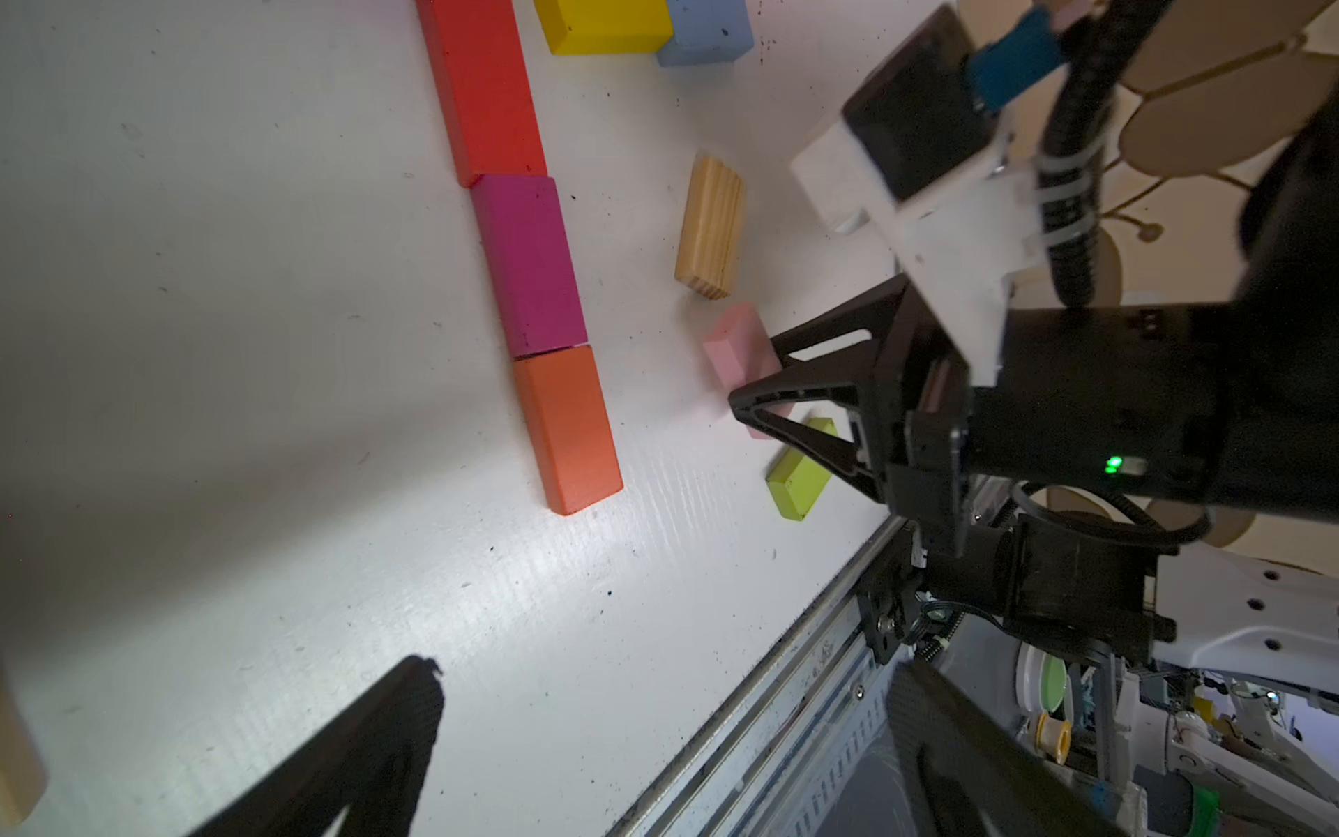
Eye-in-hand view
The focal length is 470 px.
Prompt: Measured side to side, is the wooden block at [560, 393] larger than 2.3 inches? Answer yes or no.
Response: No.

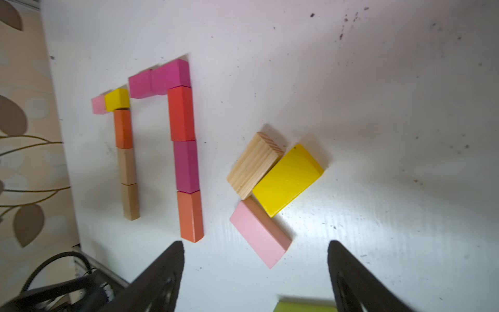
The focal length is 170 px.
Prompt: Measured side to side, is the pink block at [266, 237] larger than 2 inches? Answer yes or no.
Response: No.

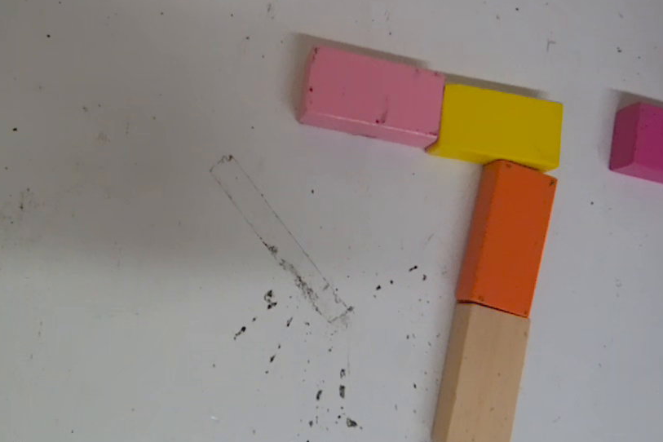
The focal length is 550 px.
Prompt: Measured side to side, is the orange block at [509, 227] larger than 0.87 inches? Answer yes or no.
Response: Yes.

